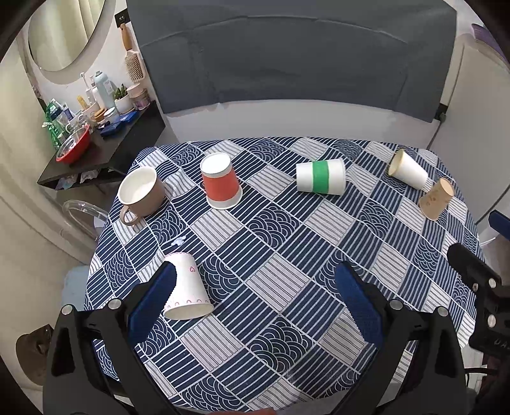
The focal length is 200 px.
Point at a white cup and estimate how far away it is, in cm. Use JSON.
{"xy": [404, 169], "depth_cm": 34.1}
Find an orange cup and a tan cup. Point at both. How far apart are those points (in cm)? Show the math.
Orange cup: pixel (223, 191), depth ~ 34.5 cm
Tan cup: pixel (142, 185), depth ~ 37.7 cm
Gap across the image ~ 19.0 cm
Depth gap = 37.7 - 34.5 = 3.2 cm
Distance = sqrt(gap across the image**2 + depth gap**2) = sqrt(19.0**2 + 3.2**2) = 19.3 cm
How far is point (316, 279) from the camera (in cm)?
28.8
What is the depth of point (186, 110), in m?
0.66
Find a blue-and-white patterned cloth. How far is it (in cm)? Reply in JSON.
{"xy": [280, 340], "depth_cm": 24.0}
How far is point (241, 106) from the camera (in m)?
0.65
